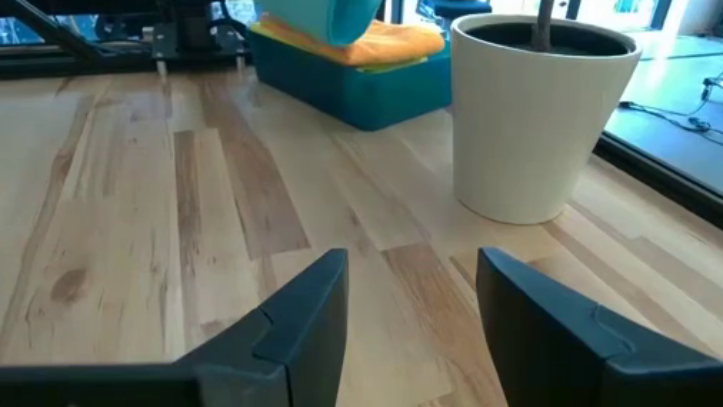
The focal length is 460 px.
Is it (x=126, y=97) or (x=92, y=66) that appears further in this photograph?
(x=92, y=66)

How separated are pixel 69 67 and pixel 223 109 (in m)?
0.265

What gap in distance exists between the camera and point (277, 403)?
0.055m

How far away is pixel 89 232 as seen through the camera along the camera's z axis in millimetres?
345

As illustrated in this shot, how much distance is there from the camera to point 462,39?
317 millimetres

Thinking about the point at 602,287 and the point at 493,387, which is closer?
the point at 493,387

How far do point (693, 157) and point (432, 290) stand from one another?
9.271ft

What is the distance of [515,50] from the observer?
0.286m

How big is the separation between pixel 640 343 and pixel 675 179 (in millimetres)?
424

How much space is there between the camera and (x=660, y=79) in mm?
3623

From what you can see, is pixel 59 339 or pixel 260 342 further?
pixel 59 339

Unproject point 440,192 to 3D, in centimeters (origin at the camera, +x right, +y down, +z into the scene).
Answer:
(7.1, -1.0, 41.3)

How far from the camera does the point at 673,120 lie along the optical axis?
294.2 centimetres

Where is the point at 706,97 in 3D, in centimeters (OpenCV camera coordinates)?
(255.8, -78.4, 331.9)

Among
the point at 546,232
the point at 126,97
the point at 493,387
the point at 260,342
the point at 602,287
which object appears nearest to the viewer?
the point at 260,342

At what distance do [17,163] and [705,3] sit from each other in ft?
19.254

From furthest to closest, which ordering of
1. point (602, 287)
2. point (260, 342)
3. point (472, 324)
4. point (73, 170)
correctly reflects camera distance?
1. point (73, 170)
2. point (602, 287)
3. point (472, 324)
4. point (260, 342)

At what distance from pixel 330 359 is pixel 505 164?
0.287 m

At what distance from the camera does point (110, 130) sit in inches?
19.59

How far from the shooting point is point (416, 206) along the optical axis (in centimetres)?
39.1

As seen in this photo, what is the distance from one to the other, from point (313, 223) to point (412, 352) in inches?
5.50

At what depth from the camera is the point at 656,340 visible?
6.3 centimetres

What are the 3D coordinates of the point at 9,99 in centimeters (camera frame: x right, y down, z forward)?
(-42.6, -12.6, 56.3)
